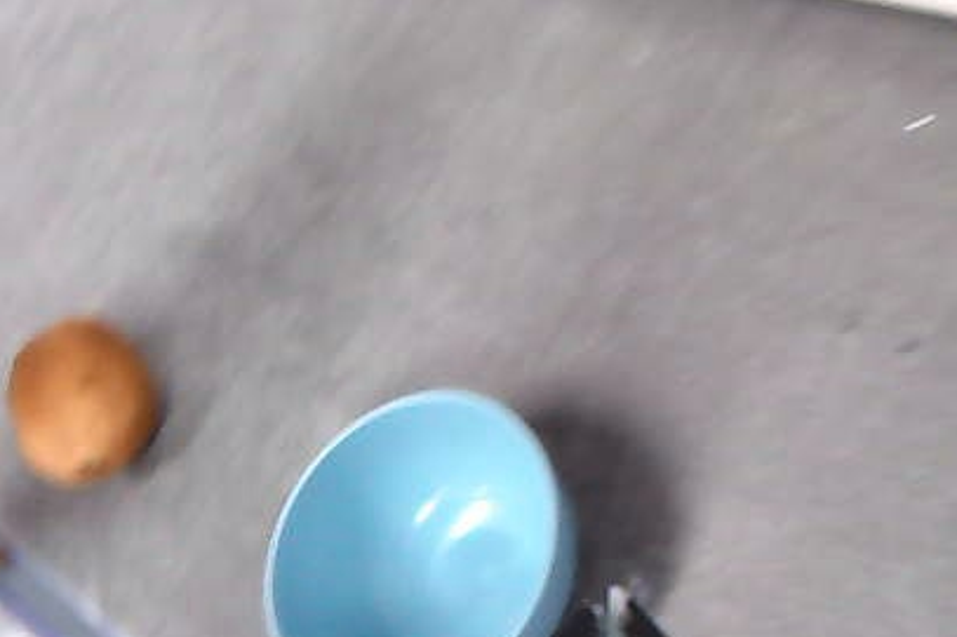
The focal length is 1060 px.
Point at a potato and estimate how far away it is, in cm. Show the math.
Position in the image: (85, 405)
Edge pixels: (45, 333), (114, 471)
Apparent span = sqrt((114 - 45)^2 + (471 - 333)^2) = 154 px
True span: about 7.6 cm
Distance from the camera = focal length * true span / apparent span = 1060 * 7.6 / 154 = 52.3 cm
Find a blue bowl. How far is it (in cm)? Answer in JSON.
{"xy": [419, 562], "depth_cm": 43.4}
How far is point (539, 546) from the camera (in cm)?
41.2
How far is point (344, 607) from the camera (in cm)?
41.8
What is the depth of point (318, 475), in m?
0.412
